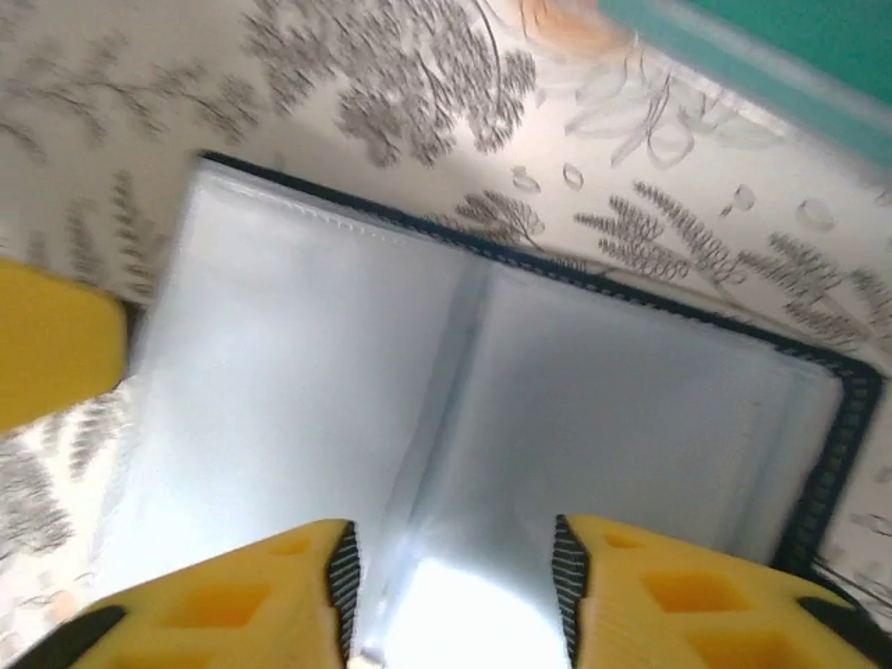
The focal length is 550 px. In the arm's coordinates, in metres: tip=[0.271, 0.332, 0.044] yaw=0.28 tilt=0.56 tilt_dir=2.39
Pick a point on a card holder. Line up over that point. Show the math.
Card holder: at (322, 349)
Going straight down, the gripper lands at: (494, 500)
Offset right in the picture ≈ -0.041 m
Offset up in the picture ≈ 0.035 m
Picture right, in the arm's axes = (cos(yaw), sin(yaw)) = (cos(0.28), sin(0.28)) = (0.961, 0.276)
Picture up, in the arm's axes = (-sin(yaw), cos(yaw)) = (-0.276, 0.961)
Move = offset right × picture right + offset up × picture up = -0.041 × (0.961, 0.276) + 0.035 × (-0.276, 0.961) = (-0.049, 0.022) m
Target = tip + move = (0.271, 0.332) + (-0.049, 0.022) = (0.222, 0.354) m
Distance to move = √((-0.049)² + 0.022²) = 0.054 m
Lined up to begin with (within 0.02 m)? 0.054 ≥ 0.02, so no
